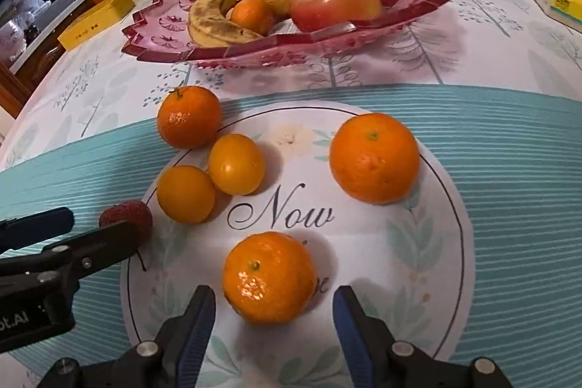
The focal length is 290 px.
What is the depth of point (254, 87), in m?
0.211
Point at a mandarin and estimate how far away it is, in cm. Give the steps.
Position in the image: (267, 277)
Opposite edges: (221, 278), (318, 278)
Span in pixels = 318 - 221 = 97 px
Real span ≈ 4.0 cm
Depth = focal length * real span / span in pixels = 290 * 4.0 / 97 = 12.0 cm
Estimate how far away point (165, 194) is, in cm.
15.1
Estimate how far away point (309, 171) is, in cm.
16.6
